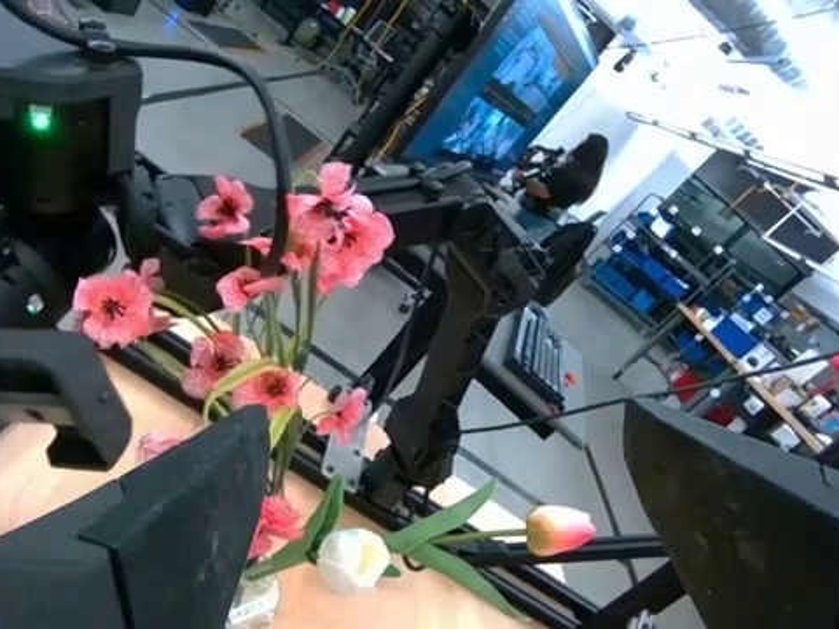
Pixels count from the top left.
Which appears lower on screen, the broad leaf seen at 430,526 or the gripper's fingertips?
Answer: The broad leaf seen at 430,526.
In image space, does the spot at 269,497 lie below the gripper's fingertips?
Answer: Yes.
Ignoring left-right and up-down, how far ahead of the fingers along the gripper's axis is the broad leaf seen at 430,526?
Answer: About 21.6 centimeters.
